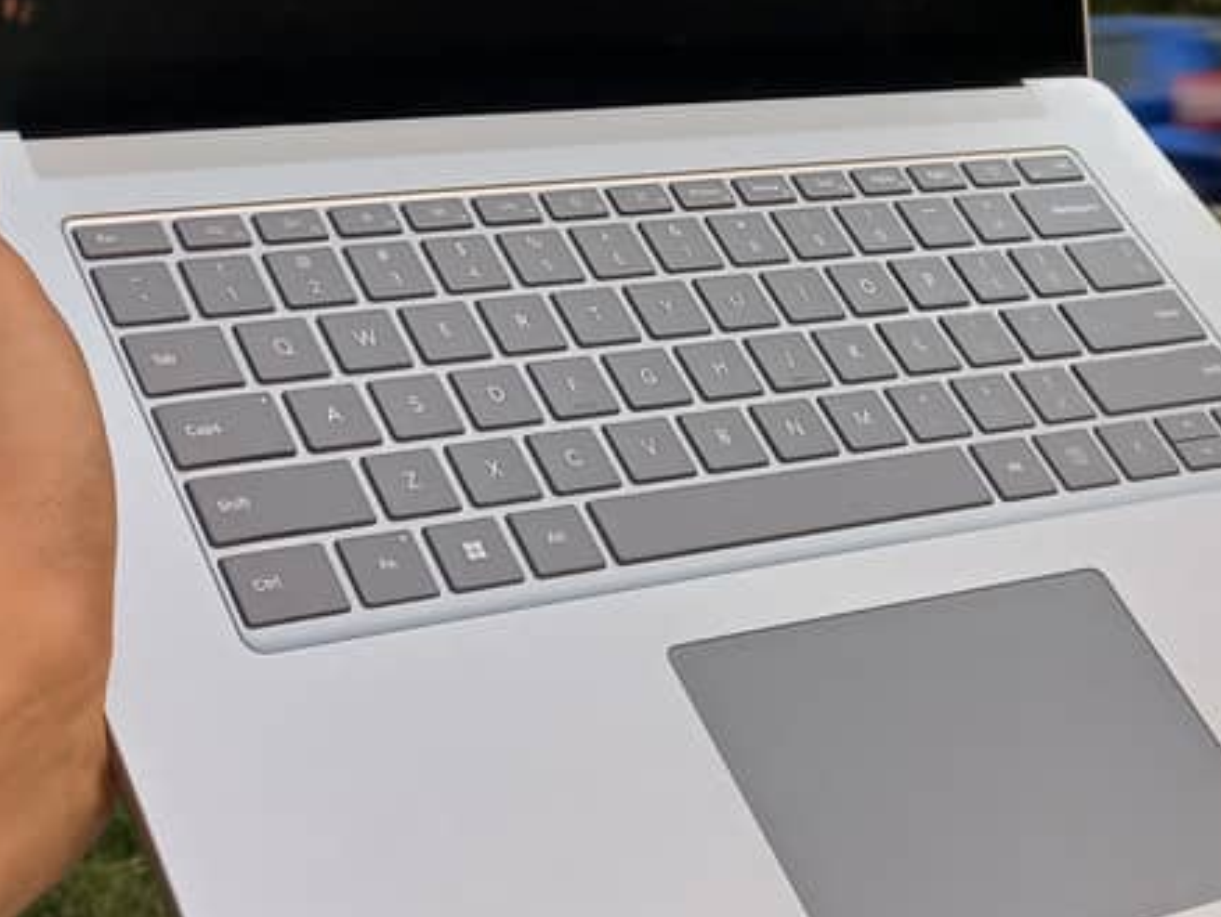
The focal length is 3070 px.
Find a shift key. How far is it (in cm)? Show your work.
Position in the image: (280, 503)
Opposite edges: (196, 508), (369, 497)
Span in the image = sqrt((369 - 196)^2 + (508 - 497)^2) = 173 px
True span: about 3.4 cm
Distance = focal length * true span / span in the image = 3070 * 3.4 / 173 = 60.3 cm
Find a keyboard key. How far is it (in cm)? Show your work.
Position in the image: (787, 503)
Opposite edges: (603, 533), (977, 478)
Span in the image = sqrt((977 - 603)^2 + (533 - 478)^2) = 378 px
True span: about 8.0 cm
Distance = focal length * true span / span in the image = 3070 * 8.0 / 378 = 65.0 cm
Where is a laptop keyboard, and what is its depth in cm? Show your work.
Position in the image: (650, 374)
Opposite edges: (151, 402), (1219, 349)
Span in the image = sqrt((1219 - 151)^2 + (402 - 349)^2) = 1069 px
True span: about 23.4 cm
Distance = focal length * true span / span in the image = 3070 * 23.4 / 1069 = 67.2 cm
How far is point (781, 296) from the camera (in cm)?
70.6
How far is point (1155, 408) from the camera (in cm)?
70.7
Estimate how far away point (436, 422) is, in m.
0.641
